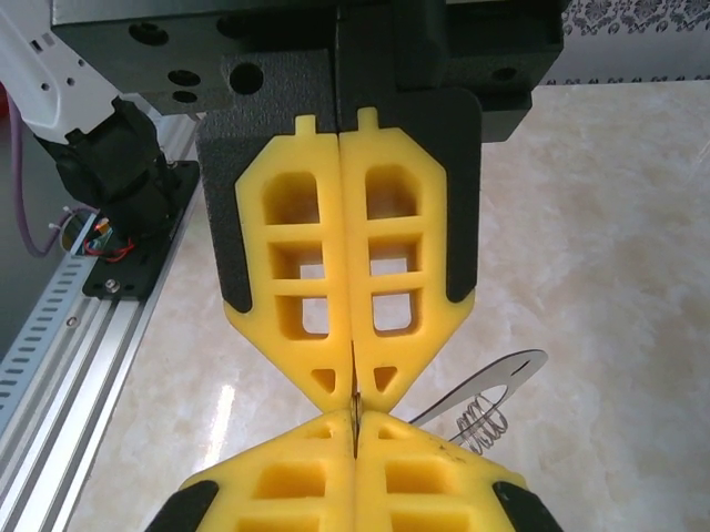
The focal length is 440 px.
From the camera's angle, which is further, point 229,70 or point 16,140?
point 16,140

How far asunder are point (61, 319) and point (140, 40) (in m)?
0.436

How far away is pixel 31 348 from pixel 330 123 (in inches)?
18.14

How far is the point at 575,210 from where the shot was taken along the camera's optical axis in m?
0.453

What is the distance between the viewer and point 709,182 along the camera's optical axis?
45.9 cm

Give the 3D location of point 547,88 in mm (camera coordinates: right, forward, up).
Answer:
(257, 579, 244)

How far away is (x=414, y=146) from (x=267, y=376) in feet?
1.078

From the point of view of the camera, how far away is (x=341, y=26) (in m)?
0.076

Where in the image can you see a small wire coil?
(483,419)

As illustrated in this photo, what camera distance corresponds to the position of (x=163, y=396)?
1.221ft

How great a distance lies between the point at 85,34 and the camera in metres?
0.079

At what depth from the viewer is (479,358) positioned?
369 mm

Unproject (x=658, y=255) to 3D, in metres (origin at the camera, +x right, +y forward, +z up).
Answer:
(0.289, 0.412, 0.015)

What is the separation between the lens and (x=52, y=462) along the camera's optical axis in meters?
0.347

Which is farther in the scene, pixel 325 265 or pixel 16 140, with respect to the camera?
pixel 16 140

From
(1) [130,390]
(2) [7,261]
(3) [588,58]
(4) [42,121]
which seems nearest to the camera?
(4) [42,121]

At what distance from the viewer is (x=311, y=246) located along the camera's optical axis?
0.086 m

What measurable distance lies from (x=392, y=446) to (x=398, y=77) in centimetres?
6.4
